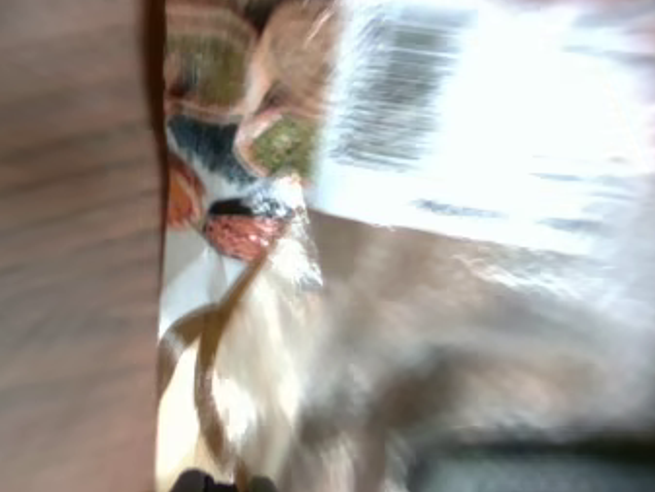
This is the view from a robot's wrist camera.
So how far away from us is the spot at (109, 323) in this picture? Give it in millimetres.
119 mm
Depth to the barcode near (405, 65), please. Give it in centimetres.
12.7 cm
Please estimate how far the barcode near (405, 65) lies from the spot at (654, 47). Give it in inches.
2.3 in
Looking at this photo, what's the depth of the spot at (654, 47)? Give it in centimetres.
14.8 cm
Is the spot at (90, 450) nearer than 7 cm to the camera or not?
no
